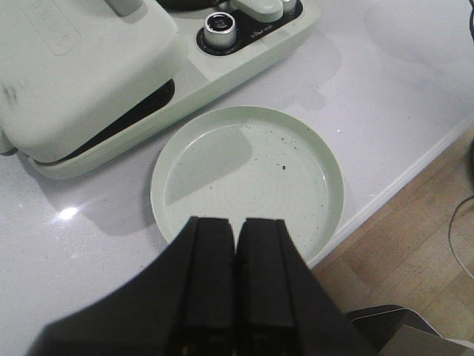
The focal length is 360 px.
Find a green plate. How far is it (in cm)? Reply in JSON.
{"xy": [241, 162], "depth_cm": 37.7}
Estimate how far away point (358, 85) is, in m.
0.437
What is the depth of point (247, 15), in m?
0.404
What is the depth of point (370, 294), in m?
1.048
